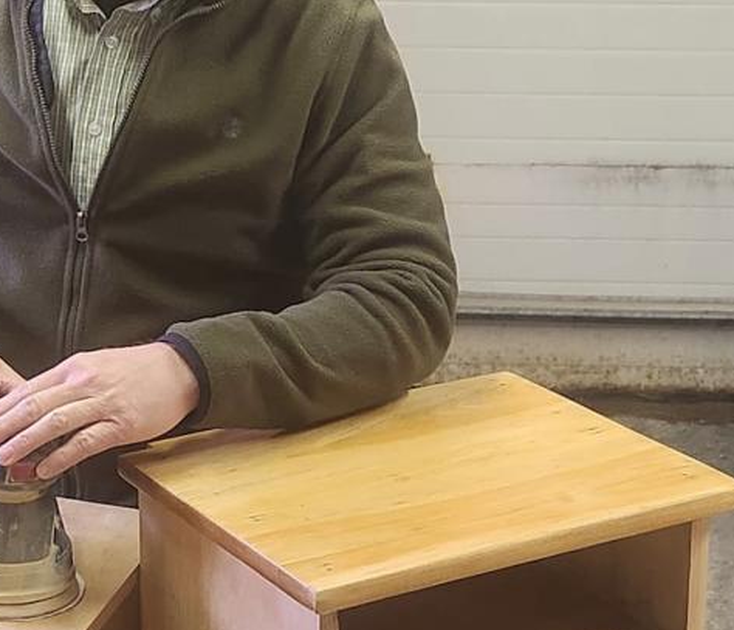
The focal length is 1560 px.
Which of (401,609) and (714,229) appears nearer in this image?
(401,609)

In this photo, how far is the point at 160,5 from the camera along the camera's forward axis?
5.66ft

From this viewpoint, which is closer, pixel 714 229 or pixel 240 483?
pixel 240 483

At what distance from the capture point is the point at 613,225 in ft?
13.9

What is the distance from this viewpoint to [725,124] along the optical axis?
13.6 feet

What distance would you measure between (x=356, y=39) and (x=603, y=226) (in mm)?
2553

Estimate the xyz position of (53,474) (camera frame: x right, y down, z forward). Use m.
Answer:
(-0.30, 0.15, 1.50)

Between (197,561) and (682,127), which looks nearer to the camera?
(197,561)

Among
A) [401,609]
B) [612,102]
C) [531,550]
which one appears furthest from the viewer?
[612,102]

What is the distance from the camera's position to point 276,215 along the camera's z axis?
5.89 ft

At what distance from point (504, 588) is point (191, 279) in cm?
50

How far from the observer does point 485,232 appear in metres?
4.25

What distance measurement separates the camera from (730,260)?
167 inches

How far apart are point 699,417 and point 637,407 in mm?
172

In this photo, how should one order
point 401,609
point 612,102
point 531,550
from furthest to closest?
point 612,102 → point 401,609 → point 531,550

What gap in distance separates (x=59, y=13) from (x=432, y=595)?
76cm

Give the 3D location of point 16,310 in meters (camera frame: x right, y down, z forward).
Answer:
(-0.40, -0.01, 1.78)

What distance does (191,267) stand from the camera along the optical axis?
5.87 ft

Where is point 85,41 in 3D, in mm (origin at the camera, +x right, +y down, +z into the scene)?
(-314, -306, 1740)

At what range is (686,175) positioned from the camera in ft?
13.7

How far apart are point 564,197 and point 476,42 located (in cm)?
49

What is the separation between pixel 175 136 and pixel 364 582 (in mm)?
635

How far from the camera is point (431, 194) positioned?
5.87 ft
